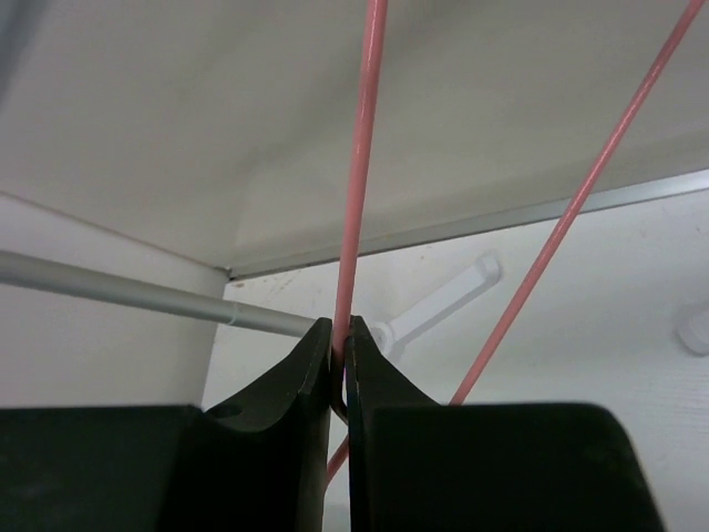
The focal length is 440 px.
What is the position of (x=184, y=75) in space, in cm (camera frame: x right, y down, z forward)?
(-15.5, -17.4, 39.1)

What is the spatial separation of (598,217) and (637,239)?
4.6 cm

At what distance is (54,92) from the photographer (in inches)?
17.19

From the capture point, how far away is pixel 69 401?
755 mm

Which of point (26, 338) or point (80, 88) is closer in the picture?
point (80, 88)

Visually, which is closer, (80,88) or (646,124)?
(646,124)

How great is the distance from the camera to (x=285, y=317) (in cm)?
44.6

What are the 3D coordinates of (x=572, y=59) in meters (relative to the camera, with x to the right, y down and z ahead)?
(0.155, -0.151, 0.311)

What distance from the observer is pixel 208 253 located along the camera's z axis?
88.9 centimetres

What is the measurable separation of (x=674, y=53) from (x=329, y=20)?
238 mm

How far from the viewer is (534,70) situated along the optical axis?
32.6cm

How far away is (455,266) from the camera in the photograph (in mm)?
563

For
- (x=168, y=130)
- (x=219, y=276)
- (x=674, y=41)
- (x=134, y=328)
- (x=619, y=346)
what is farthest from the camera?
(x=219, y=276)

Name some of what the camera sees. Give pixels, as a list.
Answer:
- hanger (360, 166)

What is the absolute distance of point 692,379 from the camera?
36.9cm

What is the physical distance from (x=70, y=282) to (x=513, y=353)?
419mm

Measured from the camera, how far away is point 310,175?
53.2 centimetres

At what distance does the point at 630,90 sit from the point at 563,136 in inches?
2.75
